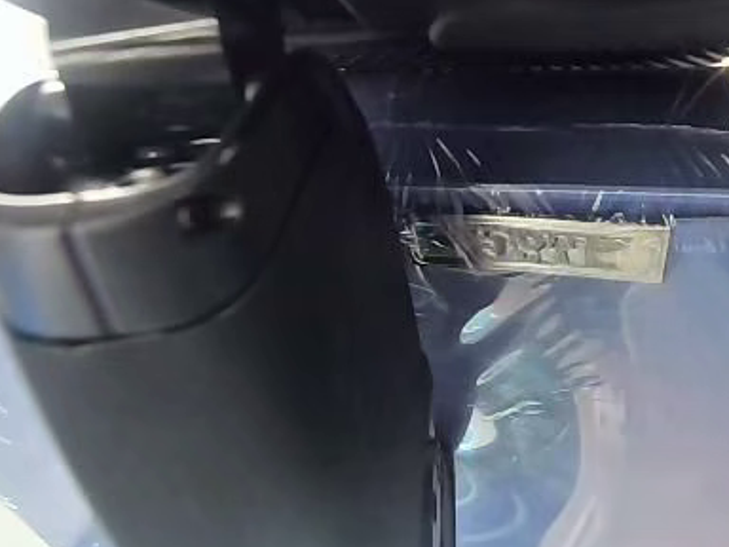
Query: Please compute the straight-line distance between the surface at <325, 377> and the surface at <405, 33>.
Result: The surface at <405, 33> lies at a distance from the surface at <325, 377> of about 40 mm.
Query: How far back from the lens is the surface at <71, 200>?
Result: The depth of the surface at <71, 200> is 49 mm.
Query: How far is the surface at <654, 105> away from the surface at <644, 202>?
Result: The surface at <644, 202> lies at a distance from the surface at <654, 105> of about 17 mm.
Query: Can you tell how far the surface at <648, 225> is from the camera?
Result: Along the camera's viewing axis, the surface at <648, 225> is 77 mm out.
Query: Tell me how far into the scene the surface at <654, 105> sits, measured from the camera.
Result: The estimated depth of the surface at <654, 105> from the camera is 80 mm.
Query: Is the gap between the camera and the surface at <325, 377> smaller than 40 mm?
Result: No.
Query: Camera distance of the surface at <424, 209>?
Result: The surface at <424, 209> is at a depth of 84 mm.
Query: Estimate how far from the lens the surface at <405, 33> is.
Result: The camera depth at the surface at <405, 33> is 65 mm.
